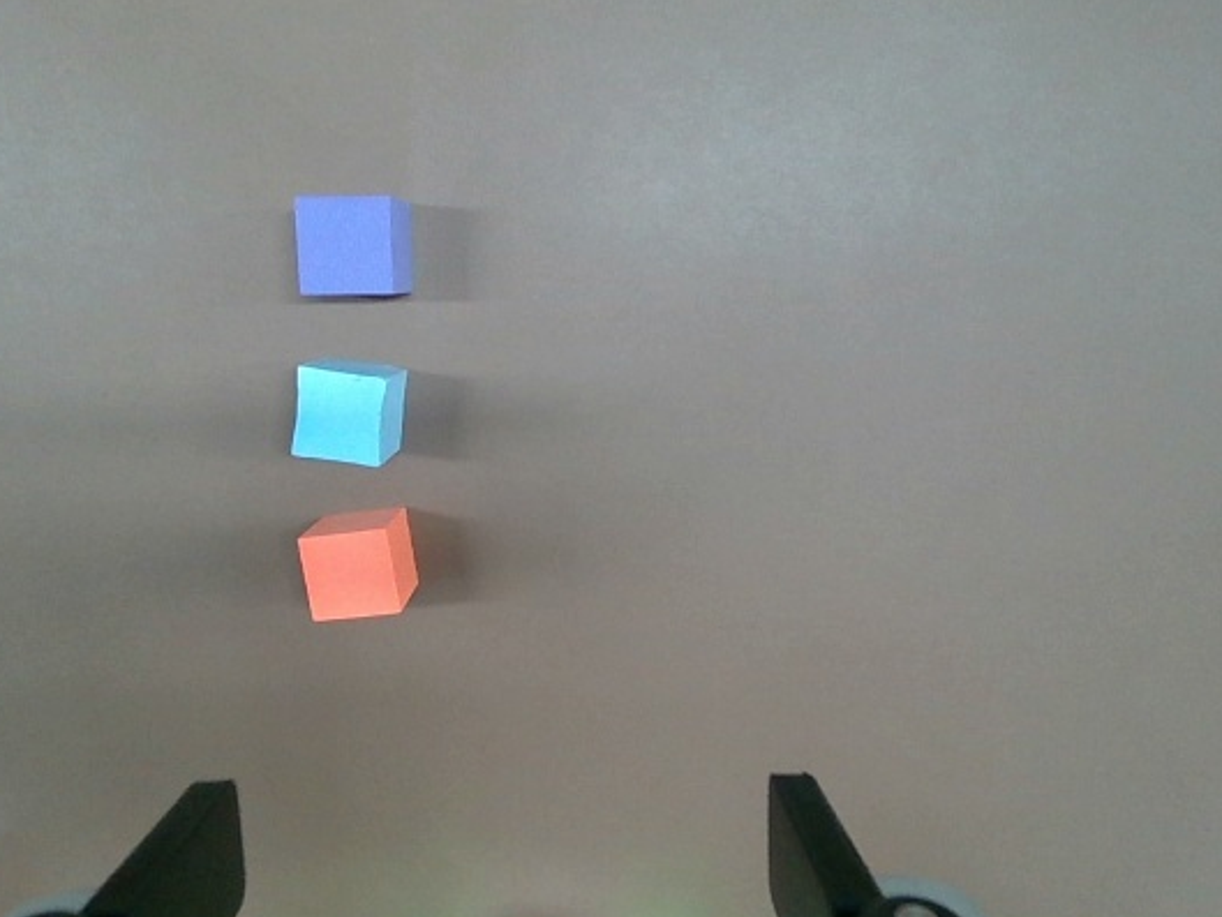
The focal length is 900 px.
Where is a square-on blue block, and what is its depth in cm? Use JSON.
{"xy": [352, 236], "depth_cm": 55.0}
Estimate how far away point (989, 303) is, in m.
0.60
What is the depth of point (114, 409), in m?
0.65
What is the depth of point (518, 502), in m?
0.65
